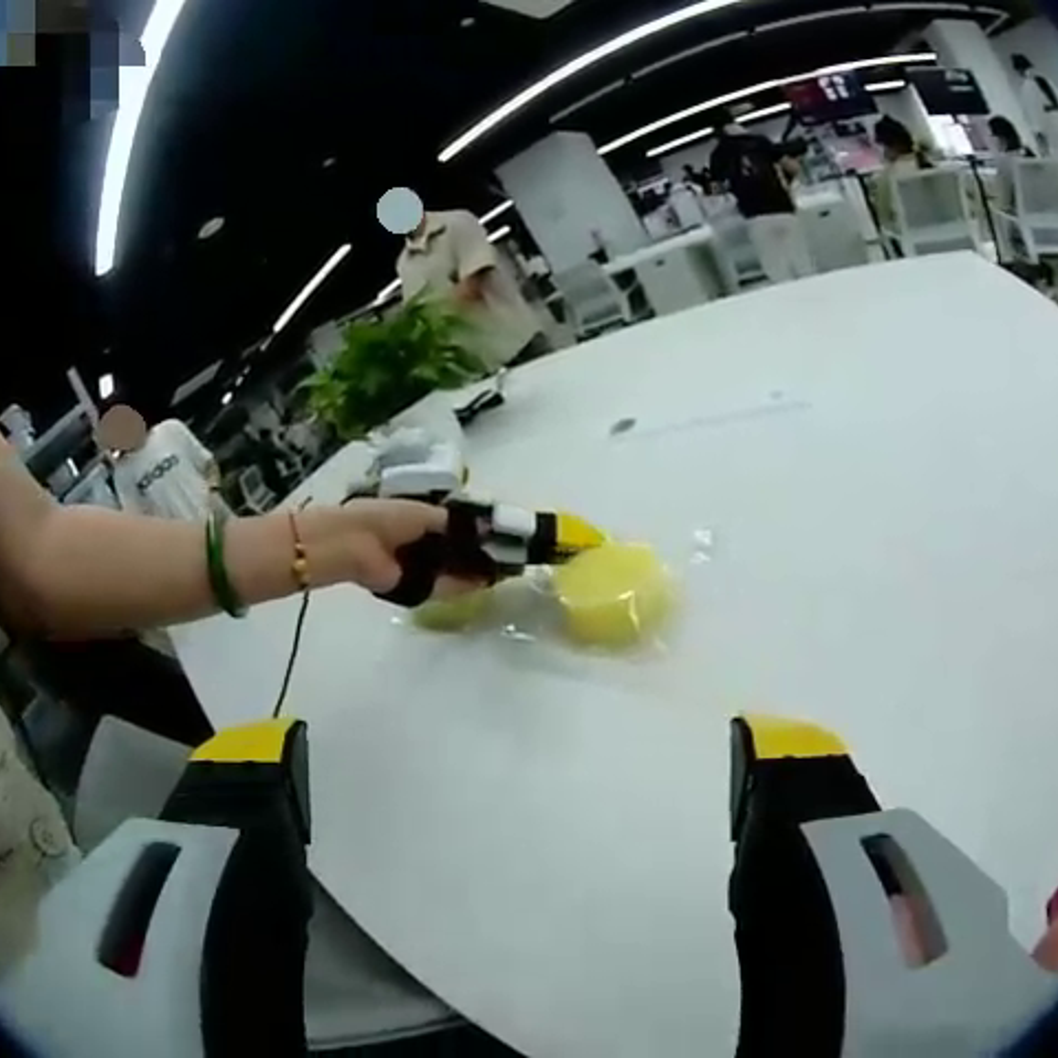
<question>so where's the potted plant relative to the camera? x, y, z please, in centimeters, axes x right, y down, z forward.</question>
<answer>[-20.3, -31.4, 81.8]</answer>
